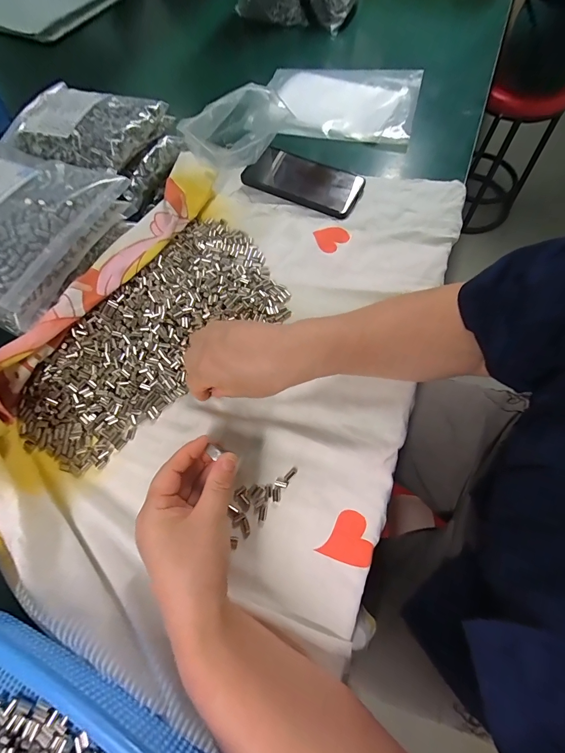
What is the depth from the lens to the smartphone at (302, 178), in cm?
46.4
